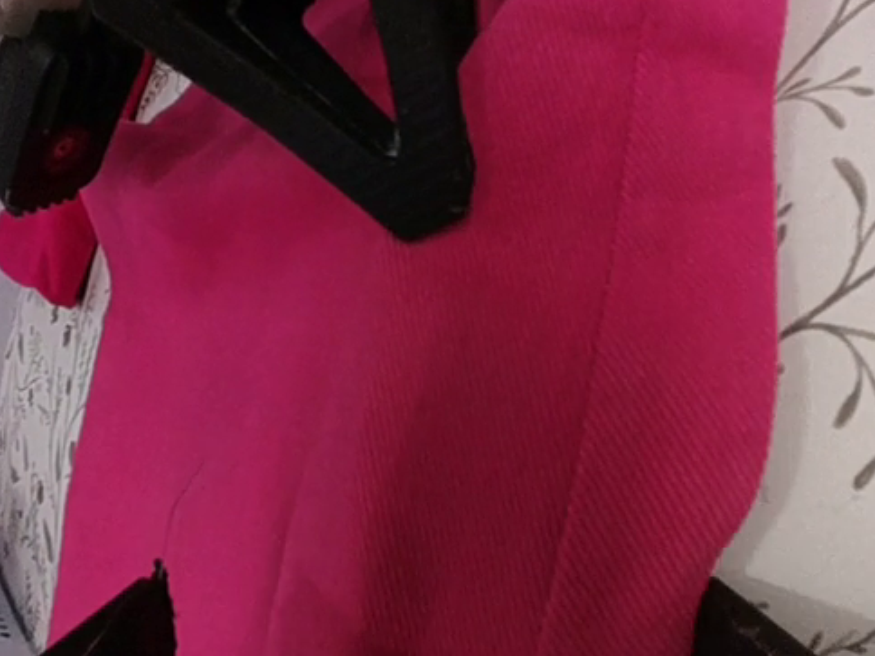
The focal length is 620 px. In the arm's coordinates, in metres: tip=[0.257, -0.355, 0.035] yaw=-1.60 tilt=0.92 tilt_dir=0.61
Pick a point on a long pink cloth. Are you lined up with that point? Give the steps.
Long pink cloth: pixel (440, 479)
Where the gripper would land, going straight down: (452, 611)
Offset right in the image: about -0.001 m
Offset up in the image: about 0.024 m
Image right, in the arm's axes = (cos(yaw), sin(yaw)) = (cos(-1.60), sin(-1.60)) = (-0.029, -1.000)
Image up, in the arm's axes = (-sin(yaw), cos(yaw)) = (1.000, -0.029)
Move = offset right * image right + offset up * image up = -0.001 * (-0.029, -1.000) + 0.024 * (1.000, -0.029) = (0.024, 0.000) m
Target = tip + move = (0.257, -0.355) + (0.024, 0.000) = (0.281, -0.355) m
Length of the move = sqrt(0.024^2 + 0.000^2) = 0.024 m
Lined up (within 0.02 m)? 0.024 >= 0.02, so no
